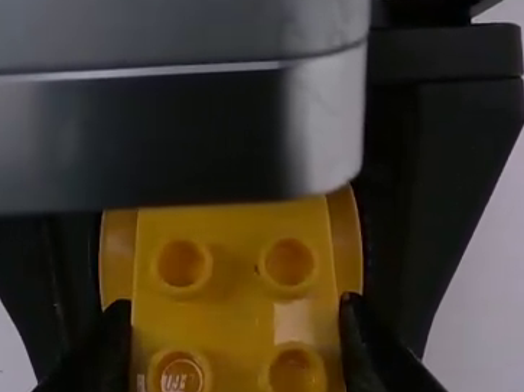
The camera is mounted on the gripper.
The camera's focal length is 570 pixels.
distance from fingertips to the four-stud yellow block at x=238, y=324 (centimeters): 1
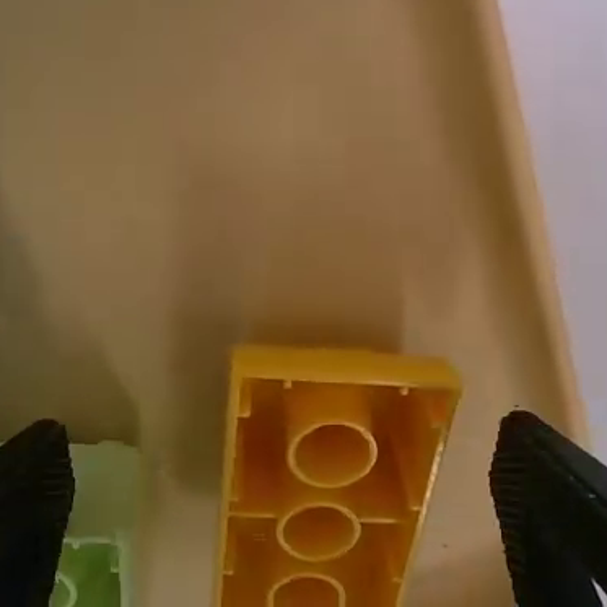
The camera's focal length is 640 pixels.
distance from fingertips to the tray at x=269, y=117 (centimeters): 5
